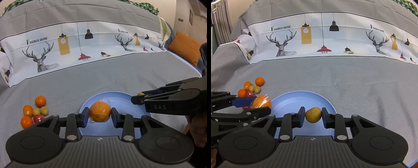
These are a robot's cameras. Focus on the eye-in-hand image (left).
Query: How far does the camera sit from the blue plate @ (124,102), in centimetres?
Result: 29.9 cm.
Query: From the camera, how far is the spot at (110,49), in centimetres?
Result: 64.5 cm.
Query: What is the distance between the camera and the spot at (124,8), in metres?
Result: 0.574 m.
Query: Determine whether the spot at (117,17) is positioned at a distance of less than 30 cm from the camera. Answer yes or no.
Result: No.
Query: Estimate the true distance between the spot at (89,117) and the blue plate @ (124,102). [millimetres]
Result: 181 mm.
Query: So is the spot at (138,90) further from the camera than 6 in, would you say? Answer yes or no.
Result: Yes.
